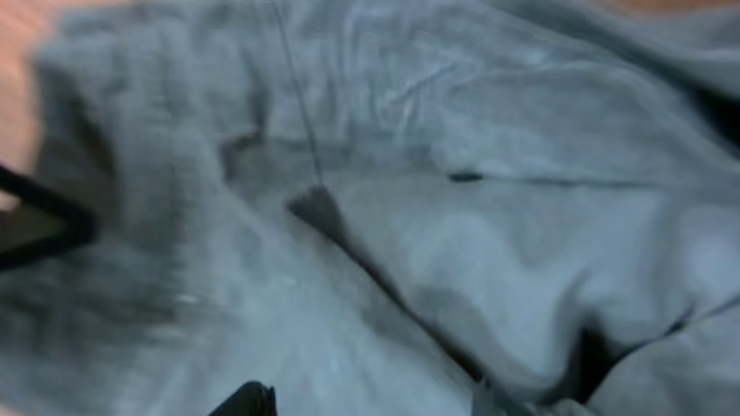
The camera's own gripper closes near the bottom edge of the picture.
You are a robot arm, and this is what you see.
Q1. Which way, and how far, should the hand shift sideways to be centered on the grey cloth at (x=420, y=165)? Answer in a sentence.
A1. Taken left-right from the claw, the grey cloth at (x=420, y=165) is located 20 millimeters to the right.

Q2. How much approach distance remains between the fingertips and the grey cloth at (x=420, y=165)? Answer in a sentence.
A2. For the fingertips to be even with the grey cloth at (x=420, y=165), the arm must advance 155 millimeters.

